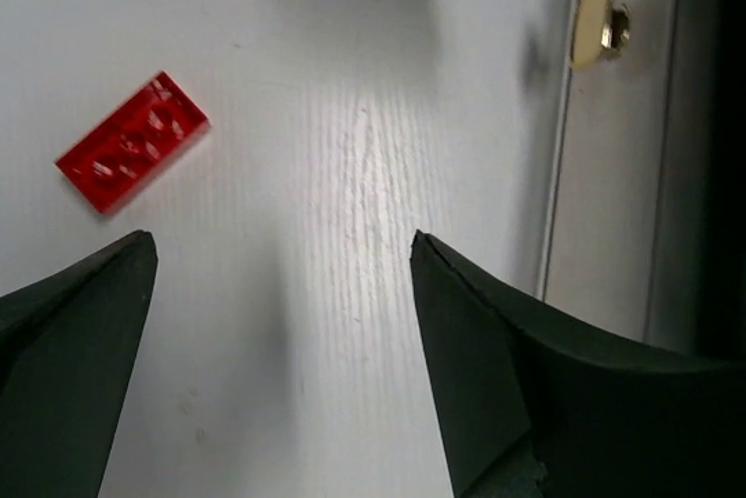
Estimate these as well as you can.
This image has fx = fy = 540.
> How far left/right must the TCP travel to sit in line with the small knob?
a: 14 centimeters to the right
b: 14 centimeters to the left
a
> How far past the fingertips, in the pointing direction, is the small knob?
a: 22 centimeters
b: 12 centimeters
b
